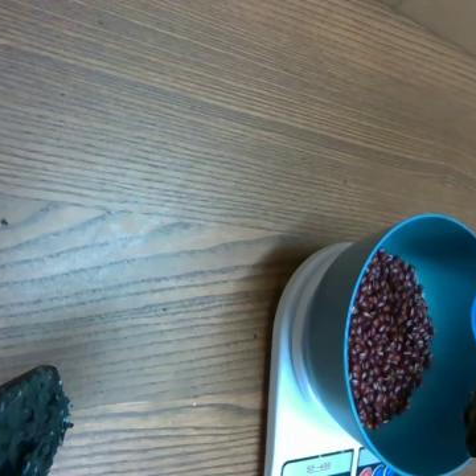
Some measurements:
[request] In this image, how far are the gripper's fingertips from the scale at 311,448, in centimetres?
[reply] 24.8
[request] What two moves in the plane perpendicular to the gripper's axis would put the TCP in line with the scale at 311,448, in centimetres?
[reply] 2.6 right, then 20.2 down
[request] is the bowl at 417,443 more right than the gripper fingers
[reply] Yes.
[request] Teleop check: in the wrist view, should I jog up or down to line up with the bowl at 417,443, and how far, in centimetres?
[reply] 18.8 down
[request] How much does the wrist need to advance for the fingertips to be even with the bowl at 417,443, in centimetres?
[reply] 13.5
